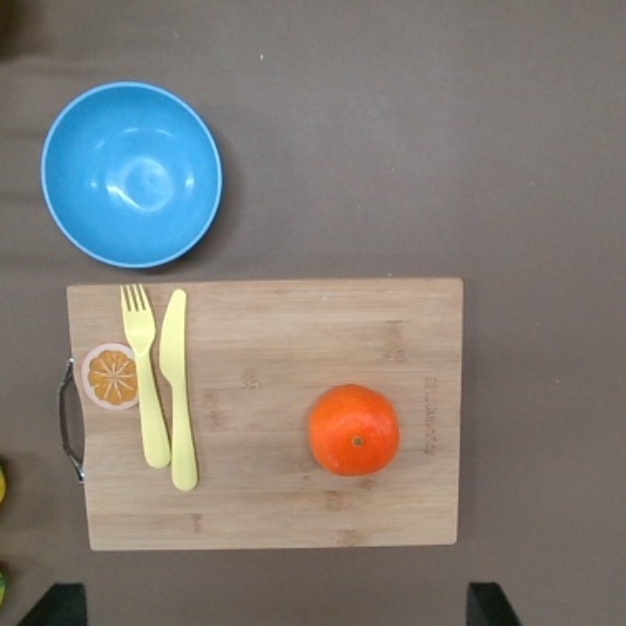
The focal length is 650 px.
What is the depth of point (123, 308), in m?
0.529
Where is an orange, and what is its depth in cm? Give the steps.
Pixel: (352, 425)
Opposite edges: (308, 430), (399, 430)
Size in the image = 399 - 308 = 91 px
True size ≈ 7.2 cm
Depth = focal length × true size / size in the image = 650 × 7.2 / 91 = 51.4 cm
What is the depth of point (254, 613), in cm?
59.6
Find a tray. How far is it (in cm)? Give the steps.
Pixel: (271, 342)
Opposite edges: (84, 417), (459, 411)
Size in the image = √((459 - 84)² + (417 - 411)²) = 375 px
True size ≈ 32.1 cm
Depth = focal length × true size / size in the image = 650 × 32.1 / 375 = 55.6 cm
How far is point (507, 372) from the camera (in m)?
0.559
